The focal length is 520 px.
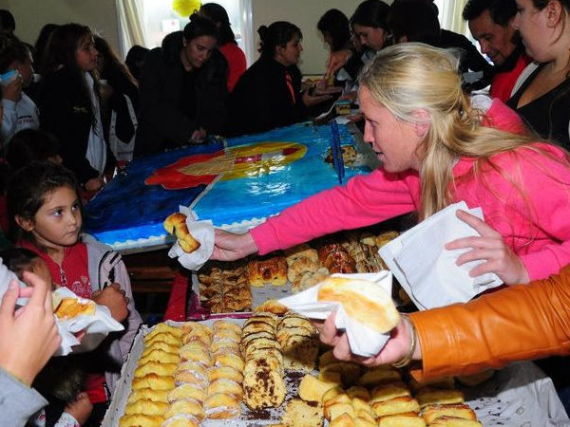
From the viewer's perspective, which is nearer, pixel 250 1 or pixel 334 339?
pixel 334 339

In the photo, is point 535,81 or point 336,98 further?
point 336,98

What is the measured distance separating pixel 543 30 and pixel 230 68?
17.5 feet

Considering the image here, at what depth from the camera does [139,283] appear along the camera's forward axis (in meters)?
3.56

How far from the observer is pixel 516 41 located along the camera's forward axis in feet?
11.9

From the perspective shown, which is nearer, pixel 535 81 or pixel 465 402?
pixel 465 402

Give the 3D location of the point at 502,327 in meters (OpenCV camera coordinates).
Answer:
(0.61, 0.32, 1.47)

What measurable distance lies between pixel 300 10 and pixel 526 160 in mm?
10367

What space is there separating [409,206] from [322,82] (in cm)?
600

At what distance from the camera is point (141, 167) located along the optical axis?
4.77 meters

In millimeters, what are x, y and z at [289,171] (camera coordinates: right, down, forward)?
(33, -329, 4074)

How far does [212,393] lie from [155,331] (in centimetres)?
51

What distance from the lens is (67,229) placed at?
9.08 ft

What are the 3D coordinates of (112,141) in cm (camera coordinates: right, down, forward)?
(-223, -93, 676)

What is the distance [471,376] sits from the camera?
2058 millimetres

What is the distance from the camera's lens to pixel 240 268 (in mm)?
3255

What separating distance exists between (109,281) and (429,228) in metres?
1.82

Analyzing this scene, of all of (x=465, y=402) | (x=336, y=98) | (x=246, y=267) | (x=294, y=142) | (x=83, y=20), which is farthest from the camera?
(x=83, y=20)

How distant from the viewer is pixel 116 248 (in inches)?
128

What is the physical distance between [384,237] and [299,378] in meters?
1.42

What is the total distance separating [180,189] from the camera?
3888 millimetres

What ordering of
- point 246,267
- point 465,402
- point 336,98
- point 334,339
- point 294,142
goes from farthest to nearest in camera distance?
1. point 336,98
2. point 294,142
3. point 246,267
4. point 465,402
5. point 334,339

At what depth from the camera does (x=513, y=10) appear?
3.60 metres
